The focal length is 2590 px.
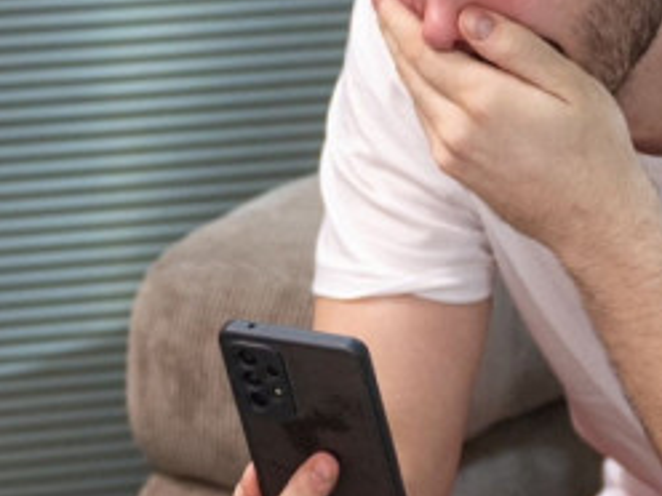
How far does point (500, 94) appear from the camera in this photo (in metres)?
1.55

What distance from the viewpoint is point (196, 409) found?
2151mm

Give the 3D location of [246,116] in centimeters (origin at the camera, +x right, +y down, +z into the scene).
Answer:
(-9, -14, 278)

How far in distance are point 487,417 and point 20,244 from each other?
765 mm

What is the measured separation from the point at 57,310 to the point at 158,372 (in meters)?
0.63

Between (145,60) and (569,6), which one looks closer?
(569,6)

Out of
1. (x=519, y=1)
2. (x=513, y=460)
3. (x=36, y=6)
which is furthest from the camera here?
(x=36, y=6)

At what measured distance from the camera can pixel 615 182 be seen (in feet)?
5.09

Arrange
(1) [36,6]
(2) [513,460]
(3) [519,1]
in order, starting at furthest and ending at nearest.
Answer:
1. (1) [36,6]
2. (2) [513,460]
3. (3) [519,1]

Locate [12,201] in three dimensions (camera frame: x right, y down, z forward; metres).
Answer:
(-0.33, -0.05, 2.75)

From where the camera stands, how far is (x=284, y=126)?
279cm

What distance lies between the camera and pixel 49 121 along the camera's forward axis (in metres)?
2.73

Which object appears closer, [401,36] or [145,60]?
[401,36]

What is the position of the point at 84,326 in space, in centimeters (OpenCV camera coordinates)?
(-26, 8, 279)

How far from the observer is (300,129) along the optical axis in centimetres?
280

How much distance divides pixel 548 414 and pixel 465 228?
539 millimetres

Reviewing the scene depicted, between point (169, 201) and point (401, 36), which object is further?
point (169, 201)

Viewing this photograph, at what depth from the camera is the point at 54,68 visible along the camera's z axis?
272cm

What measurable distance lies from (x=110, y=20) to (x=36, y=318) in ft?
1.07

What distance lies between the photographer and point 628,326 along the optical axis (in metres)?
1.55

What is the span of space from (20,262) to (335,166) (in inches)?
39.3

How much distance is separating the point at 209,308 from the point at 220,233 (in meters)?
0.10

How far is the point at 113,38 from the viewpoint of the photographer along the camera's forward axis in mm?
2729
